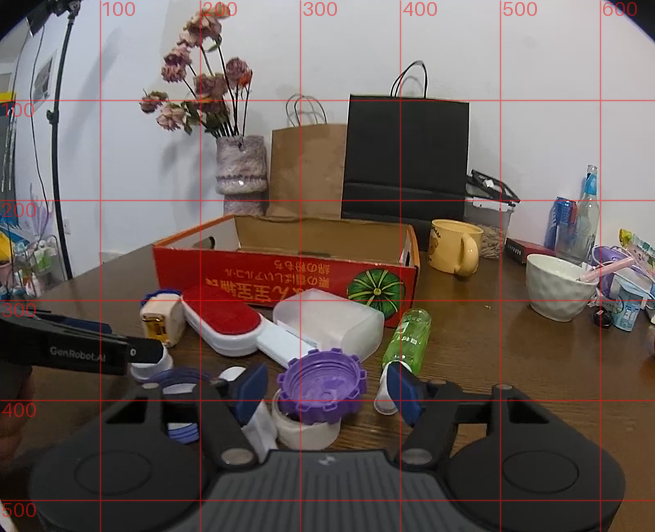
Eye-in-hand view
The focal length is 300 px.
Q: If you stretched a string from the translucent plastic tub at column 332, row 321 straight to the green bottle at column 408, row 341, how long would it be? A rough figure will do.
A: approximately 0.07 m
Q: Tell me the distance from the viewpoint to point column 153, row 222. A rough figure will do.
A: approximately 0.97 m
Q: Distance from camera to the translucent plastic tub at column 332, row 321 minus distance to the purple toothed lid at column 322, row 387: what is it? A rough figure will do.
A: approximately 0.08 m
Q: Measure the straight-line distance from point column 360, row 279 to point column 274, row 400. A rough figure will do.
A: approximately 0.16 m
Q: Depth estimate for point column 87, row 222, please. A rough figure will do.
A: approximately 1.10 m
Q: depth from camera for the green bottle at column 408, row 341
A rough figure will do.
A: approximately 0.24 m
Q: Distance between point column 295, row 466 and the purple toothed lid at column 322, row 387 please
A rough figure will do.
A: approximately 0.13 m
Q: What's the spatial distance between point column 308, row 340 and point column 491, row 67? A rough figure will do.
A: approximately 0.74 m
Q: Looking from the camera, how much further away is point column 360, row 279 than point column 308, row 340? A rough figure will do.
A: approximately 0.06 m
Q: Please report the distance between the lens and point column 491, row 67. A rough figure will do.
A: approximately 0.49 m
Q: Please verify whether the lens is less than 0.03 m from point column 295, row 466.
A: no
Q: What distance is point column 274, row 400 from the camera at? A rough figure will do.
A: approximately 0.18 m
